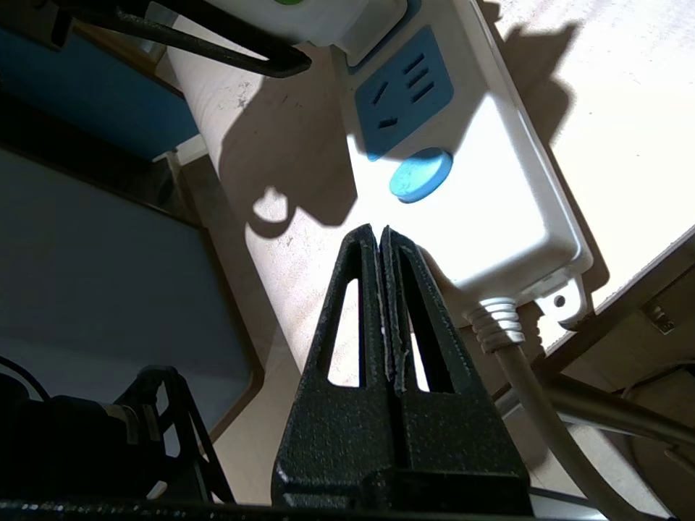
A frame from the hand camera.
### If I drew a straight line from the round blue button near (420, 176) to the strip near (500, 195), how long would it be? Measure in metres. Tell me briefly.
approx 0.024 m

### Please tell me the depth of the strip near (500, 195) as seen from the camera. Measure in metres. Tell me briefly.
0.120 m or so.

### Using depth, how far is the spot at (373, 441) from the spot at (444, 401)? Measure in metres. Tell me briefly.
Best guess: 0.015 m.

